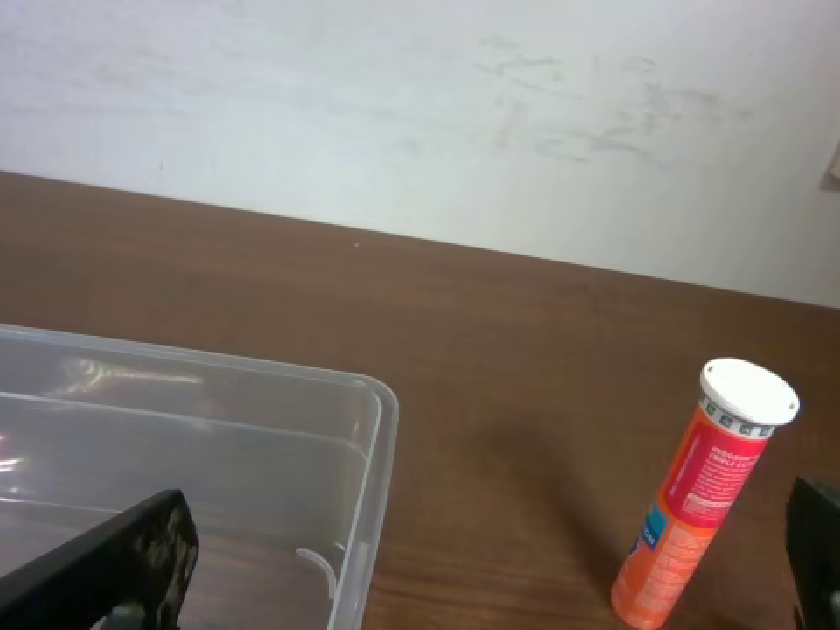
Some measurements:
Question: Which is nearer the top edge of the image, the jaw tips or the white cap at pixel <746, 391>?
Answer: the white cap at pixel <746, 391>

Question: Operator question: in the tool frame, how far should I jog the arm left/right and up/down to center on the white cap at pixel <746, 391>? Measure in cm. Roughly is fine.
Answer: 10 cm to the right, 4 cm down

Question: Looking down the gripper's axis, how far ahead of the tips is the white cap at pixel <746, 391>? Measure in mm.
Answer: 105 mm

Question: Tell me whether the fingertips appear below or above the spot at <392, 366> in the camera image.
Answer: below

